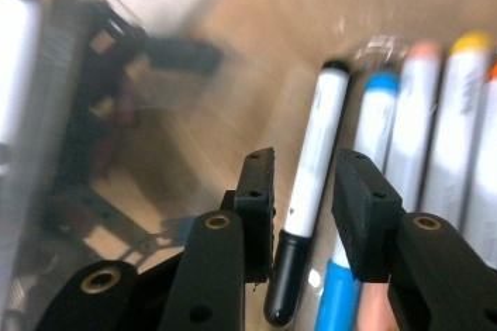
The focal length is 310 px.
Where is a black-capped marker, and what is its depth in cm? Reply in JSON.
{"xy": [314, 162], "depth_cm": 14.9}
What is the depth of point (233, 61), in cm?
19.4
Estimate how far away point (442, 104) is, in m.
0.13
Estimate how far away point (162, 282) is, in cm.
6.6
